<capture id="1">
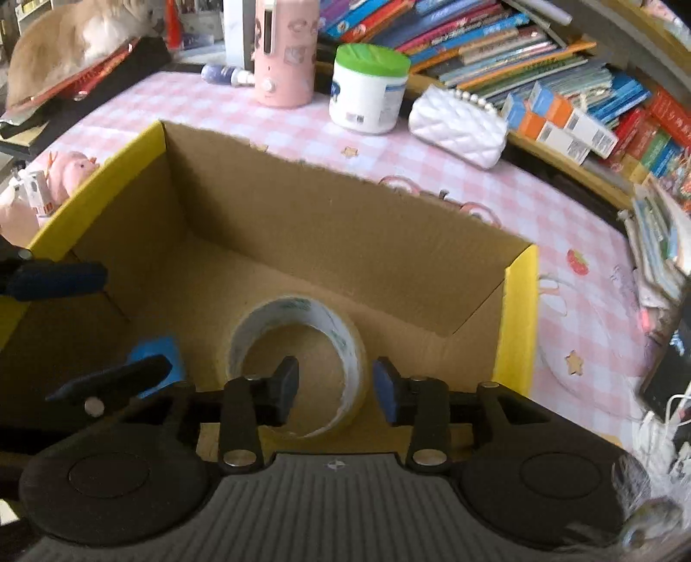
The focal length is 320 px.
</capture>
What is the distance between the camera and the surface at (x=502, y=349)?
about 12.8 cm
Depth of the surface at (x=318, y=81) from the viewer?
about 41.3 cm
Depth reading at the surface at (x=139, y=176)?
about 17.3 cm
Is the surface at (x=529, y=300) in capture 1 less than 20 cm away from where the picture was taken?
yes
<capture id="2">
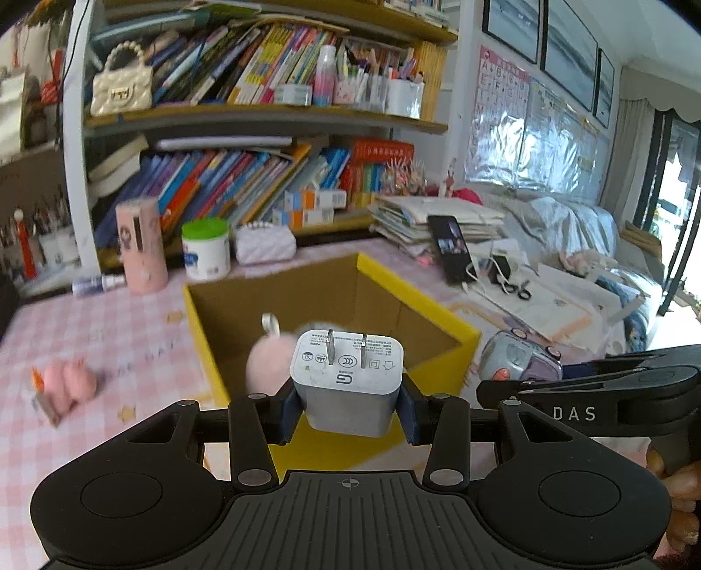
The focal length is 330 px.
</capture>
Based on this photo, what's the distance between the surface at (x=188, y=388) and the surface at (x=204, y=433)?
about 31.4 cm
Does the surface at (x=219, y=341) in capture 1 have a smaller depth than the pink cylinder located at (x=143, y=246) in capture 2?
yes
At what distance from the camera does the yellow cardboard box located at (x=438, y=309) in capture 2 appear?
about 34.4 cm
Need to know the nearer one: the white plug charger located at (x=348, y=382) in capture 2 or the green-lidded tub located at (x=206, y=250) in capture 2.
the white plug charger
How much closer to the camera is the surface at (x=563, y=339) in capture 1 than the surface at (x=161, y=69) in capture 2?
19.8 cm
